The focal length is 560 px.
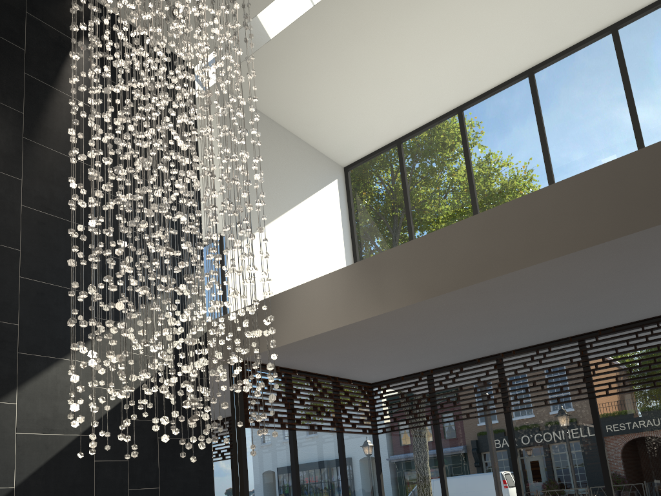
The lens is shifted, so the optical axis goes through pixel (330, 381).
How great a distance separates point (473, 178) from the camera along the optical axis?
659 cm

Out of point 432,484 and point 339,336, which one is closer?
point 339,336

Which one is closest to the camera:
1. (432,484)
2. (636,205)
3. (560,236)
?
(636,205)

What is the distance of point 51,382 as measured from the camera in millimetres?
3979

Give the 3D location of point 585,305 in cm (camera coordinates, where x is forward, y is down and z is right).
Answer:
(466, -64, 214)

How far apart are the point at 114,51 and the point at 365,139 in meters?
3.29

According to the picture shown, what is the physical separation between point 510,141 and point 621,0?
155 centimetres

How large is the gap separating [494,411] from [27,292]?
15.2 ft

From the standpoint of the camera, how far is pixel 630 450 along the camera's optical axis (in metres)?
5.27

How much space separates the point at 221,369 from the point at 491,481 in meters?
3.94

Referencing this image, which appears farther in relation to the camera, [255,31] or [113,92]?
[255,31]

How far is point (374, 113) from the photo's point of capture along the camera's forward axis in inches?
267

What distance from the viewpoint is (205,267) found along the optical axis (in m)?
5.38

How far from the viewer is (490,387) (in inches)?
244

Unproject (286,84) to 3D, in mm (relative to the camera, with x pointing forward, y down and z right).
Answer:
(6170, -3296, -483)

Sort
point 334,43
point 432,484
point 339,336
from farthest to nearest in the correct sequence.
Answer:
point 432,484
point 334,43
point 339,336

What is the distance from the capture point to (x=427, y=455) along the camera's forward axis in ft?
21.6

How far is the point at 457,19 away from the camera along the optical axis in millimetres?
5523

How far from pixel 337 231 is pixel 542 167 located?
2.59 m

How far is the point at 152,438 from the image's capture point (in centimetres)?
454

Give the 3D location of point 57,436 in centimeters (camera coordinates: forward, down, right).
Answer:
(393, 39, -193)

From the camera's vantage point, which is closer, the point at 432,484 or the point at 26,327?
the point at 26,327

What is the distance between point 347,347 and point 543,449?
234 cm
